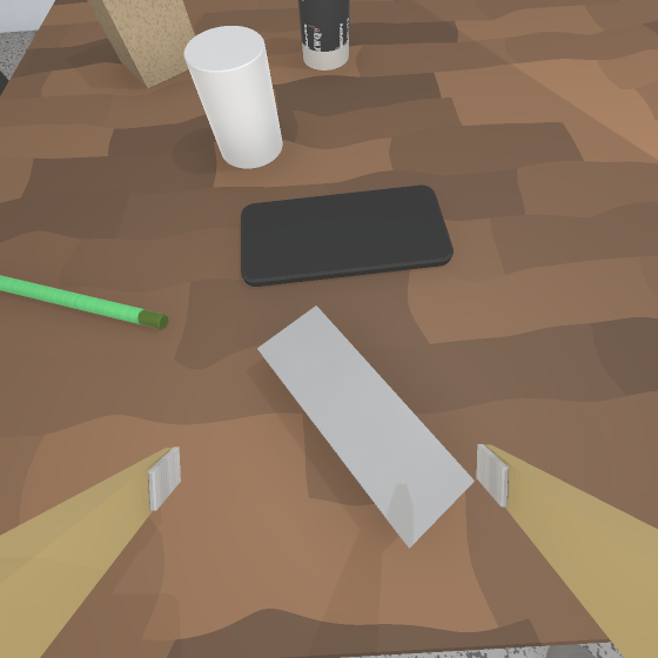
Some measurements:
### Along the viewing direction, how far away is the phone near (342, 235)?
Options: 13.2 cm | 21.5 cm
21.5 cm

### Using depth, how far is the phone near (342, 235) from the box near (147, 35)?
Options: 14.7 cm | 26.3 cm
26.3 cm

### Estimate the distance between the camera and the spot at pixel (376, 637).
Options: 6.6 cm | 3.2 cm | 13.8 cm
13.8 cm

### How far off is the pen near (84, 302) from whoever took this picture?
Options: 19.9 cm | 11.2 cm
19.9 cm

